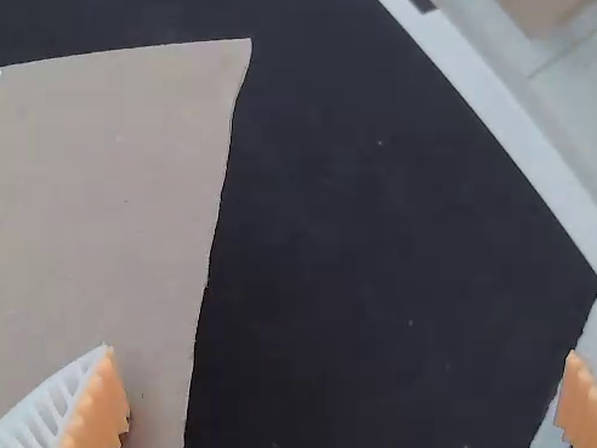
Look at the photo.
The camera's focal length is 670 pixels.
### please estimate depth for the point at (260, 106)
about 16.9 inches

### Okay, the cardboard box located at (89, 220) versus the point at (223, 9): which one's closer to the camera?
the cardboard box located at (89, 220)

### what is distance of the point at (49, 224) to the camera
about 7.0 inches

